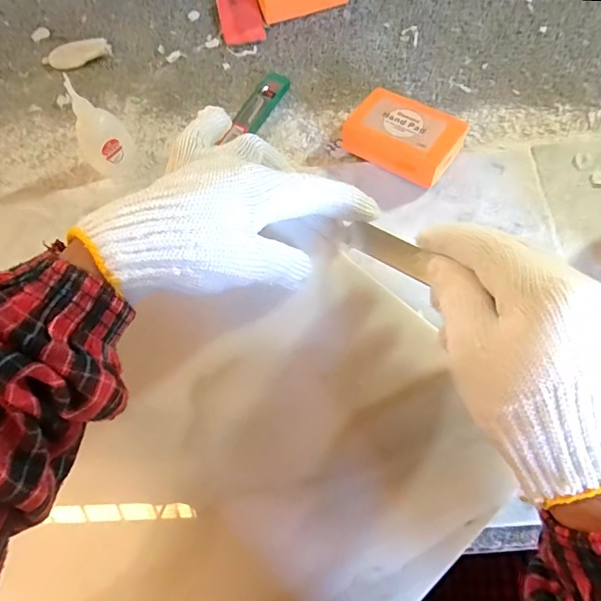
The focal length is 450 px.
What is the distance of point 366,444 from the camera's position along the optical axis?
0.31 metres

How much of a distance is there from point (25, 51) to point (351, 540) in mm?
570

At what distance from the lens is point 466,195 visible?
39.9 cm

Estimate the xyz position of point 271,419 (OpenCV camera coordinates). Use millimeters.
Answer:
(-20, 80, 306)

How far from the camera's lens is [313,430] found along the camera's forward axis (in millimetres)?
307

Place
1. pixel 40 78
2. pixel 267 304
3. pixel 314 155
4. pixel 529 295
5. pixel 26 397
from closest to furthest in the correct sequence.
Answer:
pixel 26 397 → pixel 529 295 → pixel 267 304 → pixel 314 155 → pixel 40 78

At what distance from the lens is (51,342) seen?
18.0 centimetres

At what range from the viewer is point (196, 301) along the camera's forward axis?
29.0cm

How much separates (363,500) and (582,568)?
140 mm

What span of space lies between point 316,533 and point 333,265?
18.2cm

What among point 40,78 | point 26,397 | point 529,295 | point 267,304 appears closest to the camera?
point 26,397

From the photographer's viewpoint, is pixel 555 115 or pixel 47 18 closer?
pixel 555 115

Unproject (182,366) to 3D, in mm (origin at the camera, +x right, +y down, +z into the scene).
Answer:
(-79, 44, 303)

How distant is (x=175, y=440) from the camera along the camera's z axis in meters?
0.31

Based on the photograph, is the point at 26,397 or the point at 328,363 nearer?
the point at 26,397

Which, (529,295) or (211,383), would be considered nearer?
(529,295)

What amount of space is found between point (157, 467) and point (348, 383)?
143mm

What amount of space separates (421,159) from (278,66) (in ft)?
0.64

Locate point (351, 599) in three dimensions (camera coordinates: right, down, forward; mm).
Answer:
(35, 206, 317)

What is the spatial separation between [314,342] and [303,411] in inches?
1.86

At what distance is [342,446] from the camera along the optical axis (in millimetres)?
307

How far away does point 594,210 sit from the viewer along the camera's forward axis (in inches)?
15.45

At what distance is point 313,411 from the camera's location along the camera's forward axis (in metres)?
0.30
